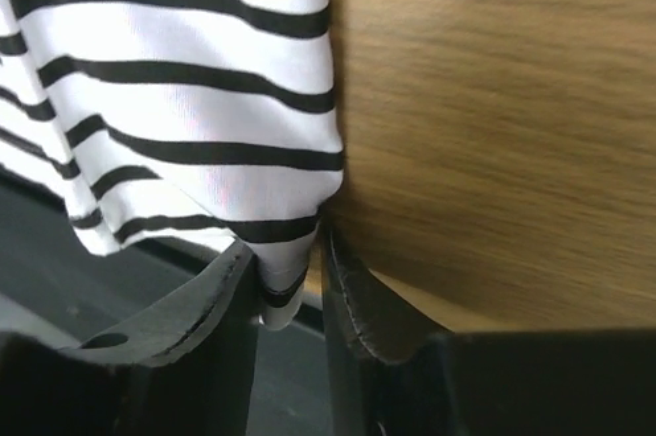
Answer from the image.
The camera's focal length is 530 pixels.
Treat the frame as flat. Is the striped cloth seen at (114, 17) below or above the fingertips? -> Above.
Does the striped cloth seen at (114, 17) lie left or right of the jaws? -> Left.
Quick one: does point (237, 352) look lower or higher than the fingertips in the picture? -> Lower.
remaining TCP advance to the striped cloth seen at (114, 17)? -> ~2.9 centimetres.
